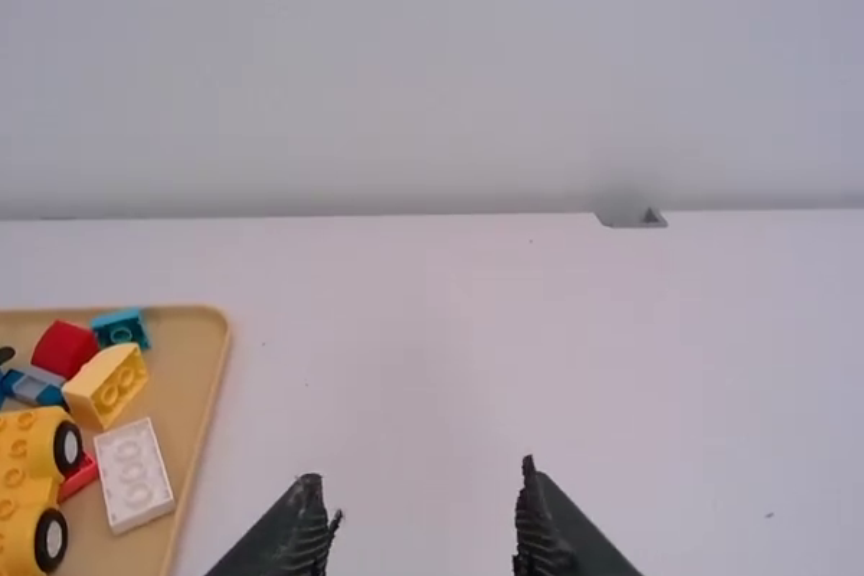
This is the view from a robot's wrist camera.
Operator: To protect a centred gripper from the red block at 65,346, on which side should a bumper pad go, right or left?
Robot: left
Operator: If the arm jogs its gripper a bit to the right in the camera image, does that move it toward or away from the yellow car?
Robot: away from
